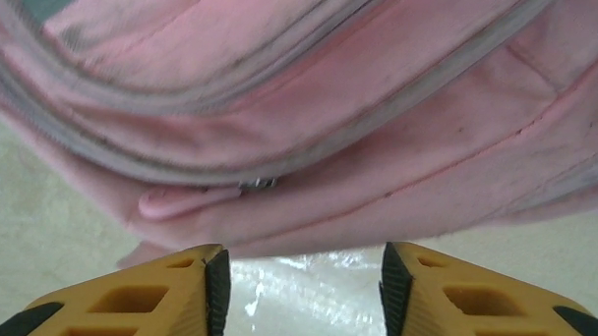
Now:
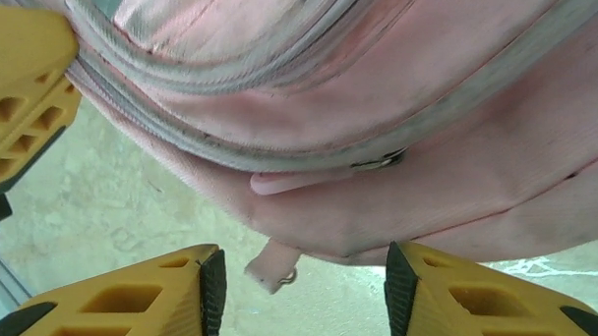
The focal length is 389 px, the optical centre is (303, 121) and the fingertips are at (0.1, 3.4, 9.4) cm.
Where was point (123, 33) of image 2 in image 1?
[53, 40]
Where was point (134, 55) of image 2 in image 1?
[65, 64]
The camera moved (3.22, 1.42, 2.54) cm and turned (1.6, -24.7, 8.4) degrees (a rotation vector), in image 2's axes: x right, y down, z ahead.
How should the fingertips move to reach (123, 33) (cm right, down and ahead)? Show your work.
Same point in image 1: (53, 40)
Lens distortion: small
With the camera's turn undone = (53, 40) rotated by (-1.6, 24.7, -8.4) degrees = (242, 83)
Disparity in x = 242 − 123 = 119 px
Pixels from centre = 242 − 303 = -61 px
Depth = (focal length × move right − pixels from centre × move ahead) / disparity = (389 × 3.22 − (-61) × 2.54) / 119 = (1252.58 − (-154.94)) / 119 = 1407.52 / 119 = 11.8 cm
Right of the camera = (x − centre x) × depth / focal length = (123 − 303) × 11.8 / 389 = -5.5 cm
Down from the camera = (y − centre y) × depth / focal length = (33 − 121) × 11.8 / 389 = -2.7 cm
From the fingertips = (right, down, depth) − fingertips = (-5.5, -2.7, 11.8) − (0.1, 3.4, 9.4) = (-5.6, -6.1, 2.4) cm
Would closing now pinch that exact spot? no
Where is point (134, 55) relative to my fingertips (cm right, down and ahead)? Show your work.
Same point in image 1: (65, 64)
Lens distortion: small
With the camera's turn undone = (65, 64) rotated by (-1.6, 24.7, -8.4) degrees = (253, 101)
Disparity in x = 253 − 134 = 119 px
Pixels from centre = 253 − 303 = -50 px
Depth = (focal length × move right − pixels from centre × move ahead) / disparity = (389 × 3.22 − (-50) × 2.54) / 119 = (1252.58 − (-127)) / 119 = 1379.58 / 119 = 11.6 cm
Right of the camera = (x − centre x) × depth / focal length = (134 − 303) × 11.6 / 389 = -5.0 cm
Down from the camera = (y − centre y) × depth / focal length = (55 − 121) × 11.6 / 389 = -2.0 cm
From the fingertips = (right, down, depth) − fingertips = (-5.0, -2.0, 11.6) − (0.1, 3.4, 9.4) = (-5.1, -5.4, 2.2) cm
Would closing now pinch that exact spot? no
